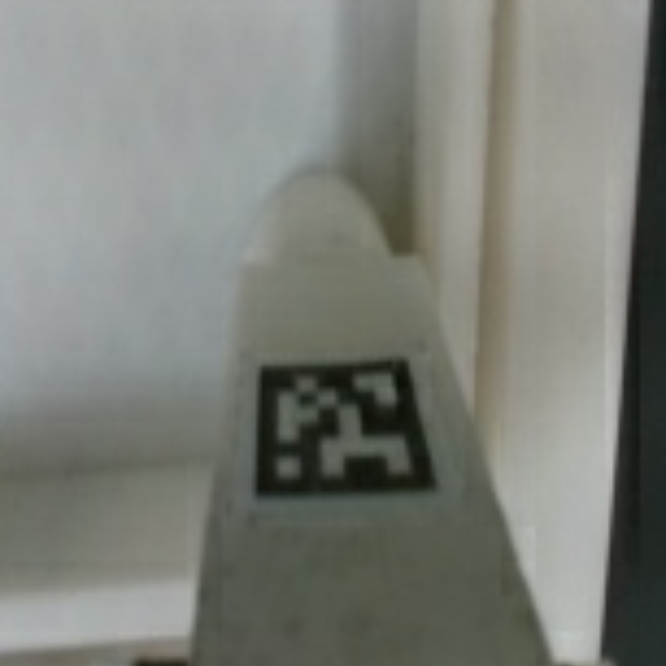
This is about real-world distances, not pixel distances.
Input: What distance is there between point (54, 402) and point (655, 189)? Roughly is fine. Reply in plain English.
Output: Measured point to point, point (54, 402) and point (655, 189) are 129 millimeters apart.
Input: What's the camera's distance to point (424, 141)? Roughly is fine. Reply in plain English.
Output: Point (424, 141) is at a depth of 134 millimeters.
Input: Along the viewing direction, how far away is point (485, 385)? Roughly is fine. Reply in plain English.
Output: Point (485, 385) is at a depth of 131 millimeters.
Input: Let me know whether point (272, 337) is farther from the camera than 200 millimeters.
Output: no
